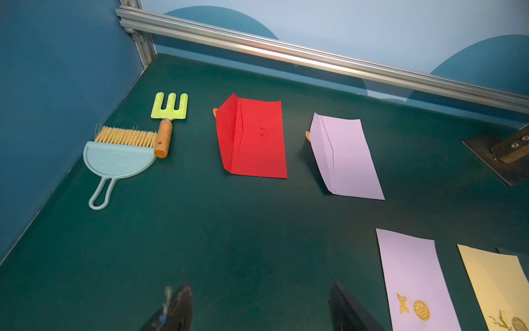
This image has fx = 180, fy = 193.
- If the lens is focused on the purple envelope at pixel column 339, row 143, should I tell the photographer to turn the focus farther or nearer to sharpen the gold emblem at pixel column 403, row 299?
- Nearer
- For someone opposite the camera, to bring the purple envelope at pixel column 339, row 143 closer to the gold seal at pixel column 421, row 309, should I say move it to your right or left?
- Left
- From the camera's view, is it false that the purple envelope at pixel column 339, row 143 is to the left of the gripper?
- Yes
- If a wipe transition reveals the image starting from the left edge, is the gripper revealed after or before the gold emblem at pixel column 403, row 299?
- Before
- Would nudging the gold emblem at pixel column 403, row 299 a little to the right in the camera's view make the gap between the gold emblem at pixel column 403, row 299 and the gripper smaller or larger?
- Larger
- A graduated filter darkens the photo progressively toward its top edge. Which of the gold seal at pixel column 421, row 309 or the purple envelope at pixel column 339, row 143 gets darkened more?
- The purple envelope
